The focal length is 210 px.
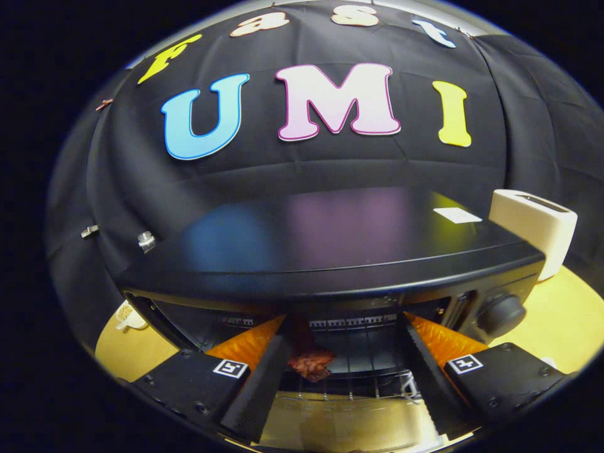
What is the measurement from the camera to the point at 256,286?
96 millimetres

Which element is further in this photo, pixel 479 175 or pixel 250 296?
pixel 479 175

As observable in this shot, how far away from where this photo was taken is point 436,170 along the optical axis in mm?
532

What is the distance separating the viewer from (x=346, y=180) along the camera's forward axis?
1.893ft

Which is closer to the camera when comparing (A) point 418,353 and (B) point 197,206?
(A) point 418,353

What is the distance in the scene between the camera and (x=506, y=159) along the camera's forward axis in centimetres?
46.5

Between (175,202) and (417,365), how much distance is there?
2.566 ft

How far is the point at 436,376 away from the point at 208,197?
0.709m

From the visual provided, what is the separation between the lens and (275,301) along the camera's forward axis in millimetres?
88

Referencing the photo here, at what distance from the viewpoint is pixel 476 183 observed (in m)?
0.526

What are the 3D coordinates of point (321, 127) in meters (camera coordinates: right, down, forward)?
(0.041, -0.326, 0.527)

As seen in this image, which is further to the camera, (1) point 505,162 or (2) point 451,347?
(1) point 505,162

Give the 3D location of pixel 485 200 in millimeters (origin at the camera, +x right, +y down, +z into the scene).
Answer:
(679, -128, 544)

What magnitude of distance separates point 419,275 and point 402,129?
0.601 meters

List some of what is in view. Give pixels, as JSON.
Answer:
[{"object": "black toaster oven", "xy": [336, 251]}, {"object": "white box", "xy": [535, 226]}, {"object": "food", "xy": [310, 363]}, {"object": "wire rack", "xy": [362, 365]}, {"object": "oven door", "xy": [336, 421]}, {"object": "round knob", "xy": [502, 314]}]

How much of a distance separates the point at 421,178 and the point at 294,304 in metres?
0.629

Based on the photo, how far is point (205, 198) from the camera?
63.0cm

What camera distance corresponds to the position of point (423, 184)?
0.554 m
